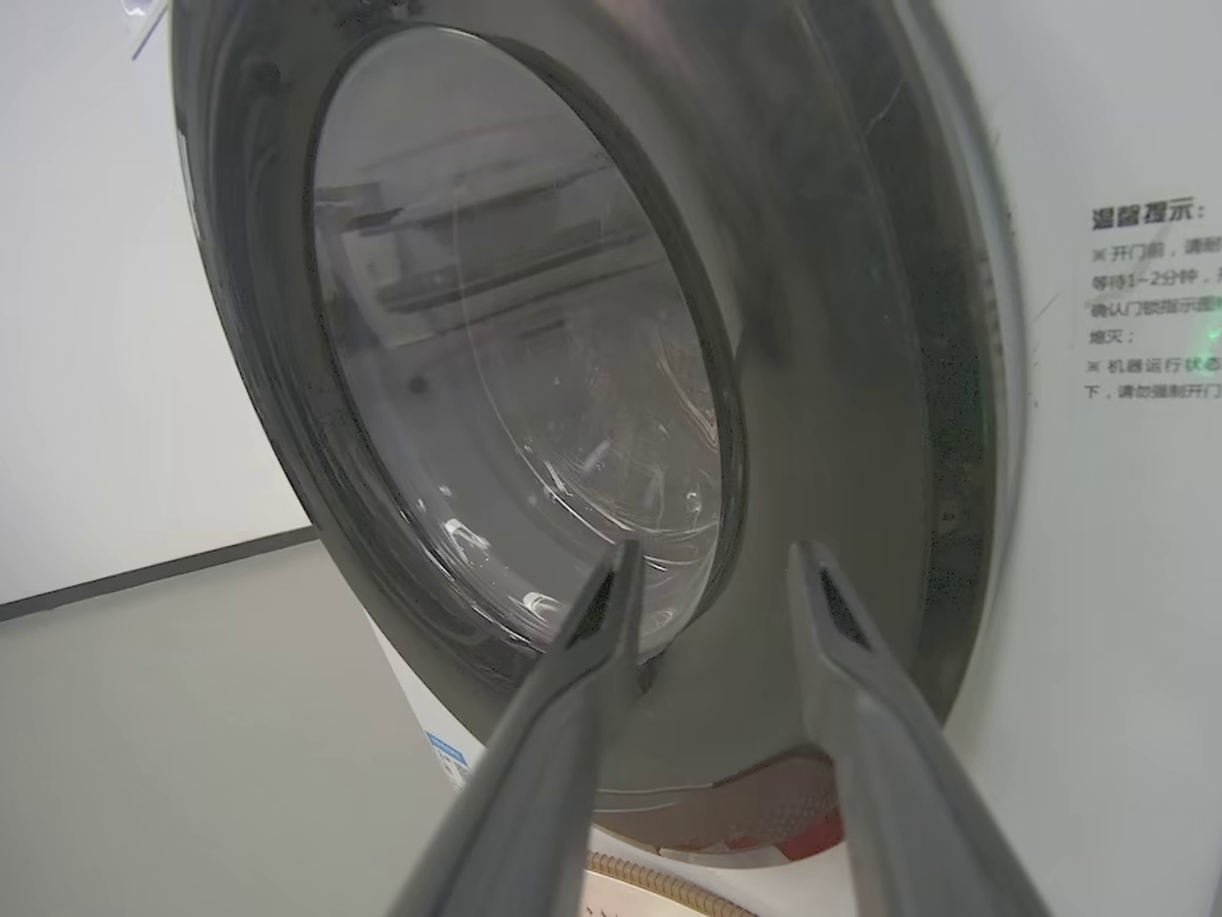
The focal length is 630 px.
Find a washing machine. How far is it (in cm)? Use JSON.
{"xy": [716, 278], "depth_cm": 18.9}
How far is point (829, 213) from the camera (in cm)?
16.1
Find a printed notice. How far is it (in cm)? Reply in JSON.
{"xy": [1162, 259], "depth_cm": 15.3}
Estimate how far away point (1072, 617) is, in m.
0.21
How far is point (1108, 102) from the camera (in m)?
0.15
